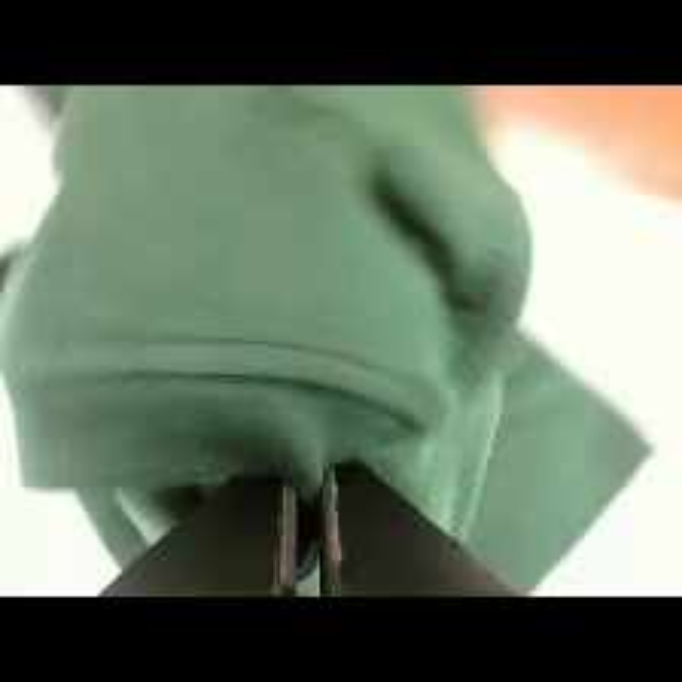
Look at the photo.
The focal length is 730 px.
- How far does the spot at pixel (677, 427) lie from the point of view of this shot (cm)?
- 36.9 centimetres.
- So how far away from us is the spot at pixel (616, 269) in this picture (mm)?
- Close to 369 millimetres.
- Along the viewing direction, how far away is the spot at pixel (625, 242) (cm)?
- About 37.2 centimetres.
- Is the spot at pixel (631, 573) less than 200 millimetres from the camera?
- no
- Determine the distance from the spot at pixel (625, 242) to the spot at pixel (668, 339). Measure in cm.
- The distance is about 5.4 centimetres.
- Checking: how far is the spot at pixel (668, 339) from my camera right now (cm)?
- Roughly 37.2 centimetres from the viewpoint.
